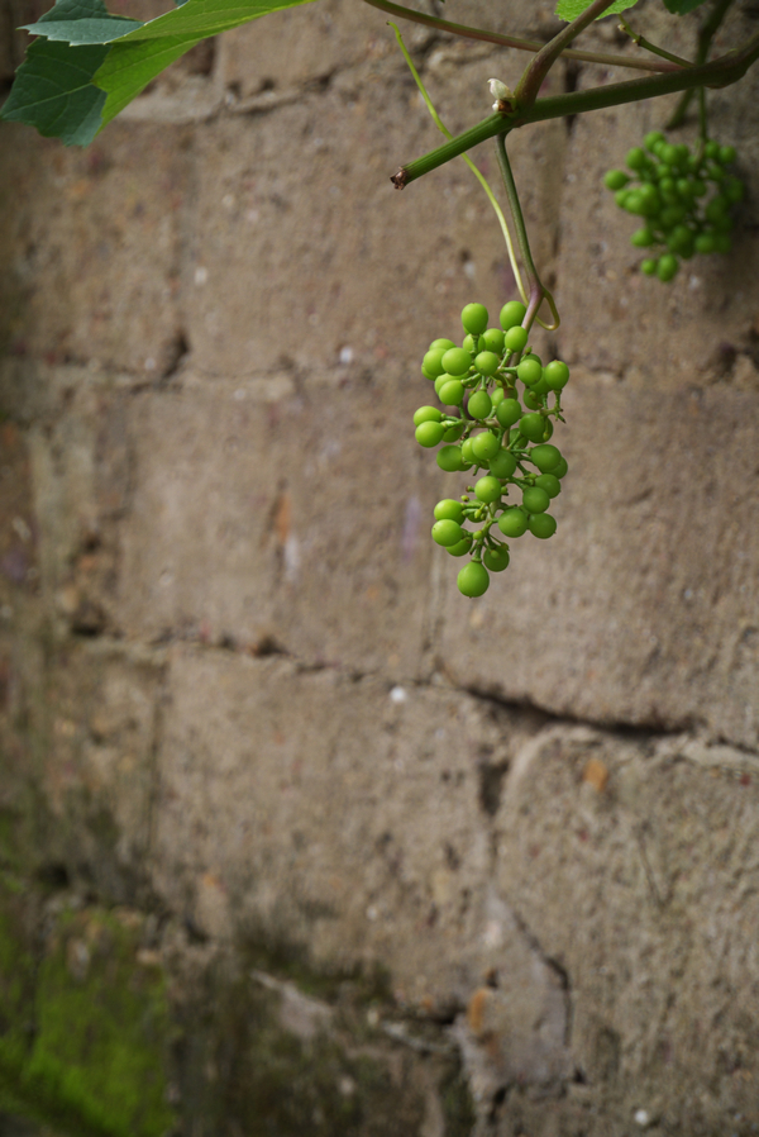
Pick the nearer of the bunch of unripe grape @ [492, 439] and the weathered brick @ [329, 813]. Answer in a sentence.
Between the weathered brick @ [329, 813] and the bunch of unripe grape @ [492, 439], the nearer to the camera turns out to be the bunch of unripe grape.
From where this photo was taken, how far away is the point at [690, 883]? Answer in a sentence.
The depth at the point at [690, 883] is 18.1 inches.
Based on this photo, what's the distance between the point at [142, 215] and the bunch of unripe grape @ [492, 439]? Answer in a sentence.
Measured point to point, the point at [142, 215] and the bunch of unripe grape @ [492, 439] are 15.2 inches apart.
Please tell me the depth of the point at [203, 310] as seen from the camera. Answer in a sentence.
The point at [203, 310] is at a depth of 23.9 inches.
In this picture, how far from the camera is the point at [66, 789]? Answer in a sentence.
The camera sees the point at [66, 789] at a depth of 26.9 inches.
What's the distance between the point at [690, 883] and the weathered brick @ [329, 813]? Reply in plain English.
Straight-line distance, the point at [690, 883] to the weathered brick @ [329, 813]: 6.9 inches.
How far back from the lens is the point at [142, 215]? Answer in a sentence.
The photo places the point at [142, 215] at a depth of 24.7 inches.
